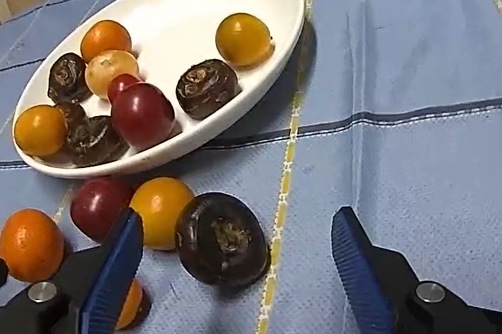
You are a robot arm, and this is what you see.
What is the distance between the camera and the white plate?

38.3 cm

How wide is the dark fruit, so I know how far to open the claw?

4.1 cm

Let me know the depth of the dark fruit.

16.9 cm

